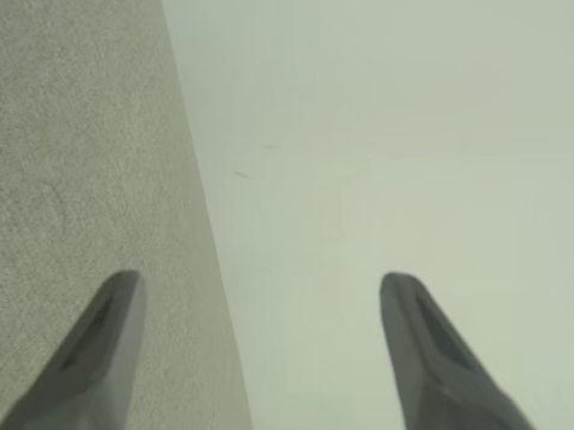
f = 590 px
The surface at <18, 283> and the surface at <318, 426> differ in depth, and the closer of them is the surface at <18, 283>.
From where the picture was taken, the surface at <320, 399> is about 34.1 inches away.
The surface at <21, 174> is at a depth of 7.9 inches.
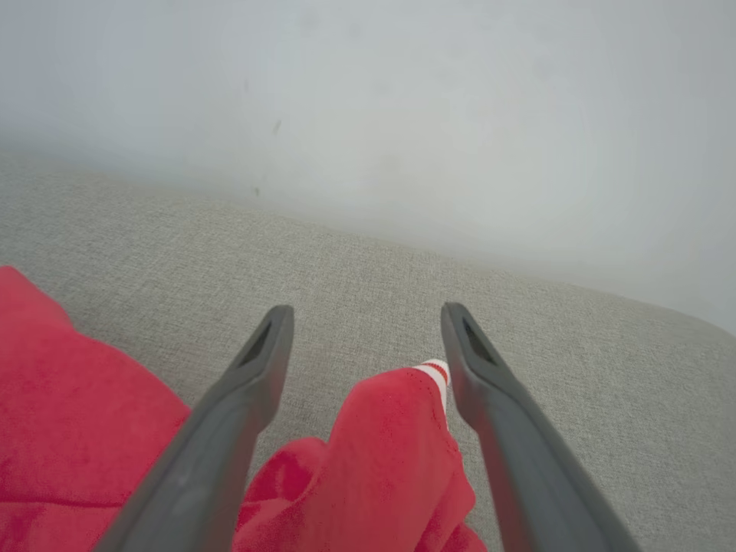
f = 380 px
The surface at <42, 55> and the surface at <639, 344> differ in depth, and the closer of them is the surface at <639, 344>.
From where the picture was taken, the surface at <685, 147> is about 14.6 inches away.
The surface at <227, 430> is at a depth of 2.7 inches.
